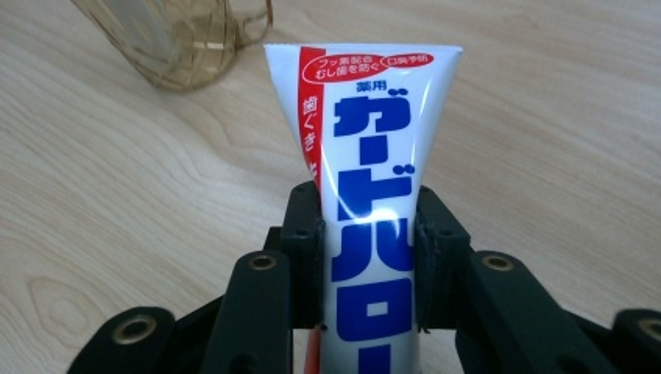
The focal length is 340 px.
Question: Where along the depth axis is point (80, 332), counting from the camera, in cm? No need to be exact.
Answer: 16 cm

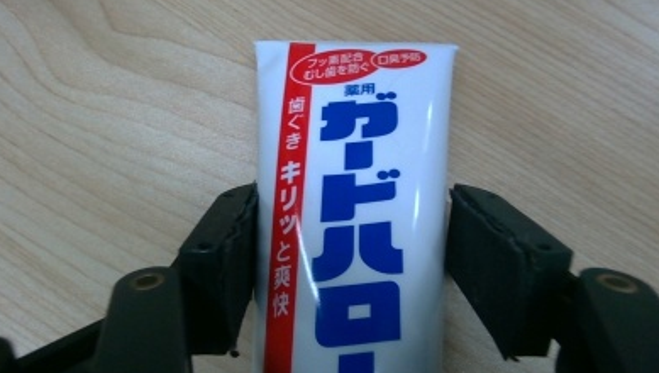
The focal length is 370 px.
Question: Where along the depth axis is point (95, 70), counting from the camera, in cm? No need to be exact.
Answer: 12 cm

